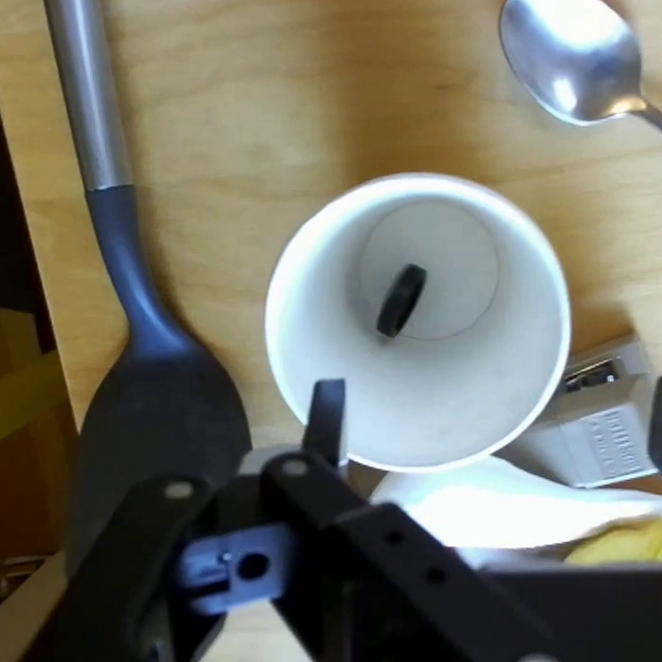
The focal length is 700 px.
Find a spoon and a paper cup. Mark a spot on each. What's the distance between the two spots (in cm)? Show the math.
Spoon: at (572, 51), depth ≈ 26.6 cm
Paper cup: at (450, 383), depth ≈ 25.3 cm
Offset in the image plane ≈ 13.5 cm
Depth offset = 26.6 − 25.3 = 1.3 cm
Total distance = √(offset in the image plane² + depth offset²) = √(13.5² + 1.3²) = 13.6 cm
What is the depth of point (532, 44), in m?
0.262
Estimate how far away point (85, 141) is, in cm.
28.3
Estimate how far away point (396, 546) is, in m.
0.092
